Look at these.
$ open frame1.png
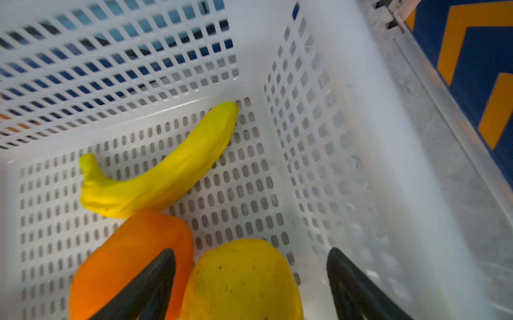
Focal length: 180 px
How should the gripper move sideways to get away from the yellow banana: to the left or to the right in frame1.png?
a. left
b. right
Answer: b.
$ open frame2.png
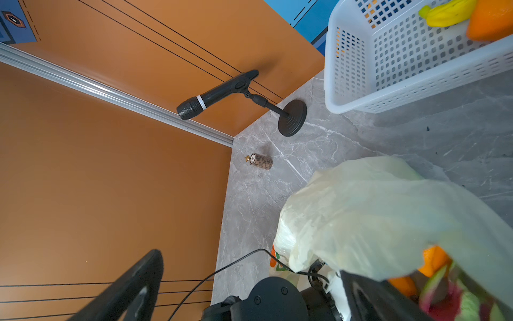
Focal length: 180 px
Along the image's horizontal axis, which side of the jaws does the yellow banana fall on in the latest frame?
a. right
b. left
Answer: a.
